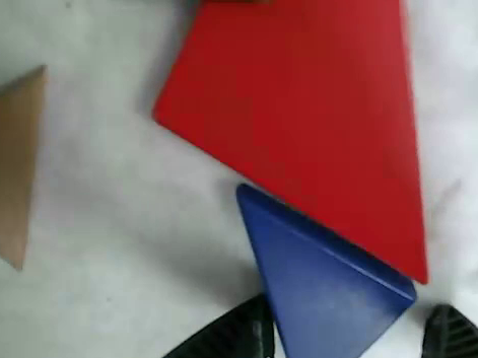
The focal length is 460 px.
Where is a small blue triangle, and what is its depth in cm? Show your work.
Location: (327, 294)
Edge pixels: (268, 298), (382, 263)
Apparent size = √((382 - 268)² + (298 - 263)²) = 119 px
Physical size ≈ 3.2 cm
Depth = focal length × physical size / apparent size = 460 × 3.2 / 119 = 12.4 cm
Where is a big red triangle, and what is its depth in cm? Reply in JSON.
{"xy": [306, 113], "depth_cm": 10.2}
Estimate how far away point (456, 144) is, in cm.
10.6
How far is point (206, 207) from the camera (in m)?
0.116
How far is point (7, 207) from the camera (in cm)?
12.0
